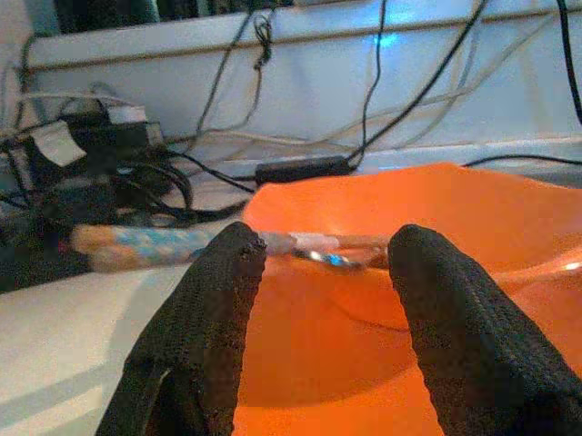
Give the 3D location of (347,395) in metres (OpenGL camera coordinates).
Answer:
(0.022, -0.073, -0.151)

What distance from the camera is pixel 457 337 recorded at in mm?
68

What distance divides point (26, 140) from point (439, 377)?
0.530m

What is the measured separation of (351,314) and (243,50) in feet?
1.432

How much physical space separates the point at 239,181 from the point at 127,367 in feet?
1.572

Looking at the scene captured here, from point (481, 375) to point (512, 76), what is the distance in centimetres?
54.0

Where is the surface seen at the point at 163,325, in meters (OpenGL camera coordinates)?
(-0.023, -0.019, -0.065)

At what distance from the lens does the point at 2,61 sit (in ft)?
1.723

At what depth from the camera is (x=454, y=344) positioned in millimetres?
69

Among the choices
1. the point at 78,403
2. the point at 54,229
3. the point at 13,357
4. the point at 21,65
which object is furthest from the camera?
the point at 21,65

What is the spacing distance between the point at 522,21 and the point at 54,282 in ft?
1.922

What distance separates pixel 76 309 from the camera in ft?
0.839

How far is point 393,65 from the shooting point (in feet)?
1.621

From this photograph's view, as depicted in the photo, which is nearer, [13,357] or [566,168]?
[13,357]

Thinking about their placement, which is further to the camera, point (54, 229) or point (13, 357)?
point (54, 229)

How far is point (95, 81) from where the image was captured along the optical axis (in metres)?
0.558

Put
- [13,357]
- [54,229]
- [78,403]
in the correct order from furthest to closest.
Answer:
[54,229], [13,357], [78,403]

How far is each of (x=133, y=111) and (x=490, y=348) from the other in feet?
1.713

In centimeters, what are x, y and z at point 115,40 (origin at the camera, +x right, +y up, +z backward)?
(-25.5, 25.3, -52.4)

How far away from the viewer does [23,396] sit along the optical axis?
0.181 m

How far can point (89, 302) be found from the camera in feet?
0.866

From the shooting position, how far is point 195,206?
0.473 meters
